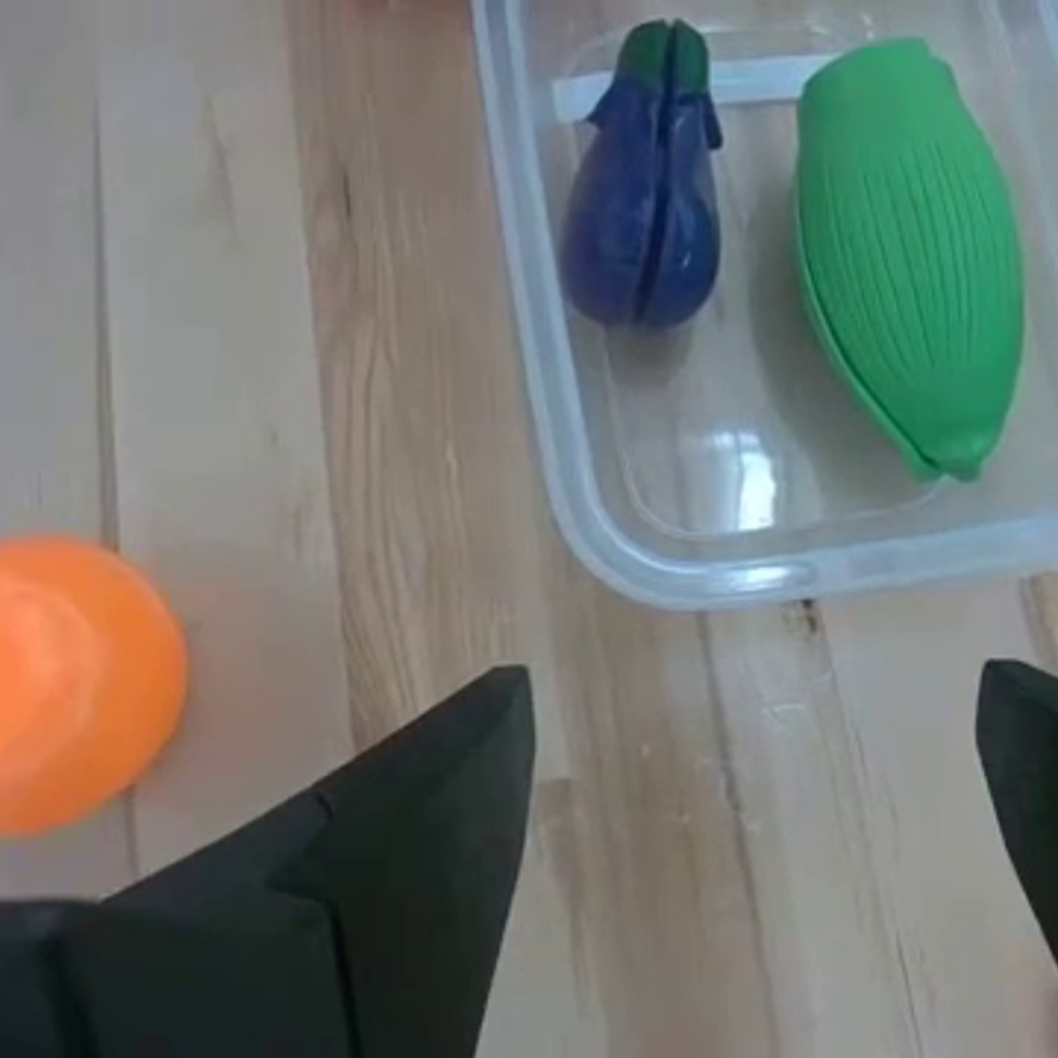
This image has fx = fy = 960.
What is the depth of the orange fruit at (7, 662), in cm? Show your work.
Physical span ≈ 4.9 cm
Endpoints: (7, 542), (7, 833)
Span in the image = 833 - 542 = 291 px
Depth = focal length * physical span / span in the image = 960 * 4.9 / 291 = 16.2 cm
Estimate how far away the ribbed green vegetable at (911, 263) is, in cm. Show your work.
Physical span ≈ 4.3 cm
Endpoints: (807, 287), (1016, 240)
Span in the image = sqrt((1016 - 807)^2 + (287 - 240)^2) = 214 px
Depth = focal length * physical span / span in the image = 960 * 4.3 / 214 = 19.3 cm
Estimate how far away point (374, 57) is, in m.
0.23
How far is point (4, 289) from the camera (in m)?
0.21
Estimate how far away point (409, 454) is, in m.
0.21
